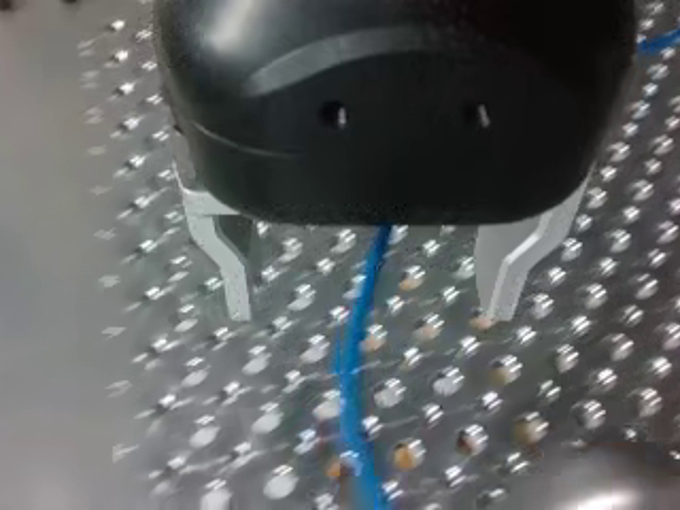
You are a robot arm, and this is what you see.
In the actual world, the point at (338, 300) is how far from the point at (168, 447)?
7.3 cm
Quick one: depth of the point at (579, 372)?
21.6 cm
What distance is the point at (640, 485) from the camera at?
19.7 cm
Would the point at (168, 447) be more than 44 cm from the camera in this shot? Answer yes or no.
No
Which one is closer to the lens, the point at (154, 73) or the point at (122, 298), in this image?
The point at (122, 298)
